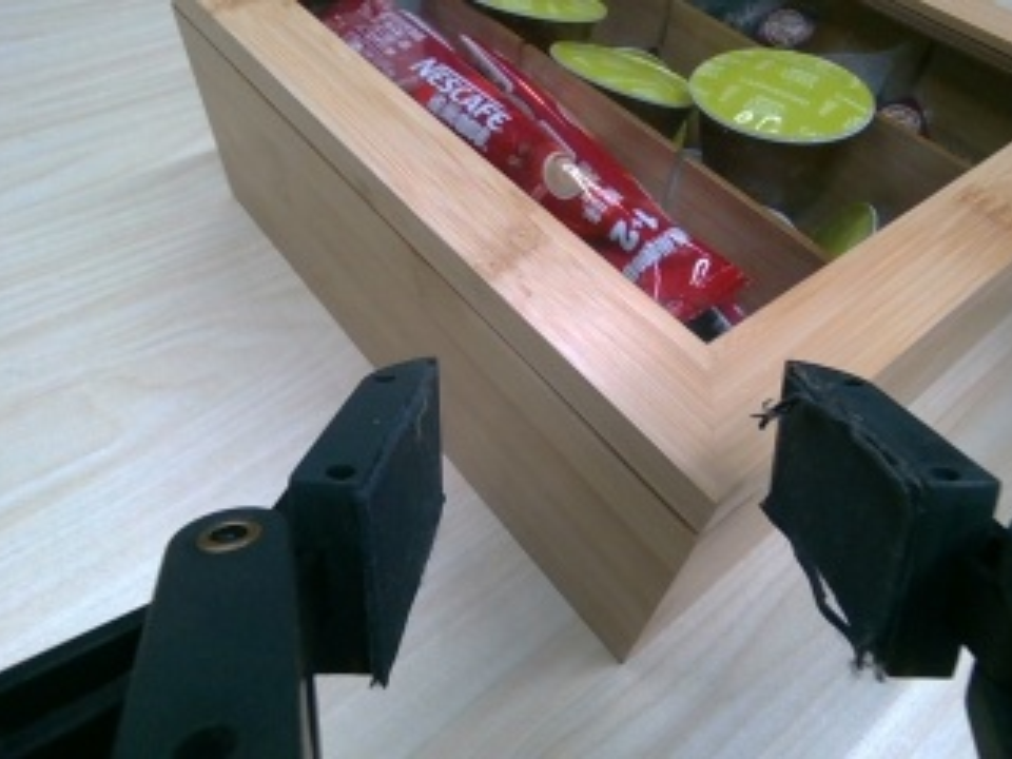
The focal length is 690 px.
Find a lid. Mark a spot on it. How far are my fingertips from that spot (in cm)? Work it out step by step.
Where the fingertips would meet: at (612, 425), depth ≈ 11.4 cm
Lid: at (782, 96), depth ≈ 19.7 cm
Forward = object depth − fingertip depth = 19.7 − 11.4 = 8.3 cm
Right of the fingertips ≈ 5.6 cm
Down from the fingertips ≈ -8.9 cm
Straight-line distance = √(forward² + right² + down²) = √(8.3² + 5.6² + (-8.9)²) = 13.4 cm
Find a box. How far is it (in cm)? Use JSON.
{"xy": [605, 444], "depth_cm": 12.7}
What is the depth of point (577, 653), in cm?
17.6
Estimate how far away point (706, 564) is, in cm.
14.7
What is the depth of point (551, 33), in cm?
22.5
